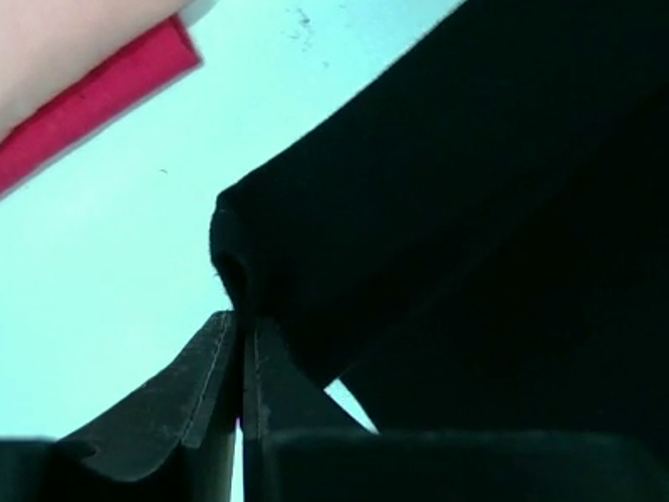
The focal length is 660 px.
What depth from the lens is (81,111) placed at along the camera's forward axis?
0.979ft

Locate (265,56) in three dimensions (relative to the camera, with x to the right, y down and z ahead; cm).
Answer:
(-3.1, -8.6, 29.0)

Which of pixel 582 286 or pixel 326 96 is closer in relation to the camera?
pixel 582 286

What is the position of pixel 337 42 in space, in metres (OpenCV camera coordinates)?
(0.001, -0.089, 0.282)

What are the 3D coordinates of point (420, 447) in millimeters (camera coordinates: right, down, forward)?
(4, 10, 35)

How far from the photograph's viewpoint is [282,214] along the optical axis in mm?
179

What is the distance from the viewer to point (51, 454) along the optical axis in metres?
0.03

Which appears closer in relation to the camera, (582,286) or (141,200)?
(582,286)

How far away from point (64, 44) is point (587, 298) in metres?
0.23

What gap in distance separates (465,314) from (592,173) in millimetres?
69

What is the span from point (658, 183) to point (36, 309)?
0.29 meters

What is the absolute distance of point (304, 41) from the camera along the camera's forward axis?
285mm

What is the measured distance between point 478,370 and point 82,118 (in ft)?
0.69

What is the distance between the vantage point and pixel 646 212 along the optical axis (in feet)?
0.83

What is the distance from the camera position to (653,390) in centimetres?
26.3

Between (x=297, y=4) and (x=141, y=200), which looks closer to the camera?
(x=297, y=4)

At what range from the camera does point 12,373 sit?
34.5 centimetres

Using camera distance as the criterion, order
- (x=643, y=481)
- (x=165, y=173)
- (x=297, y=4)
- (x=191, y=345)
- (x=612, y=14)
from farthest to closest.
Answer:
(x=165, y=173) → (x=297, y=4) → (x=612, y=14) → (x=191, y=345) → (x=643, y=481)

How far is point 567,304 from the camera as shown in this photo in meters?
0.26

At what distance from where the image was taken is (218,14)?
29.3 cm

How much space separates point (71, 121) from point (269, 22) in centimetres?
10.4

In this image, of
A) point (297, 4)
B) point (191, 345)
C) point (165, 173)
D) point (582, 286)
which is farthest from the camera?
point (165, 173)

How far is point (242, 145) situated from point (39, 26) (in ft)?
0.33
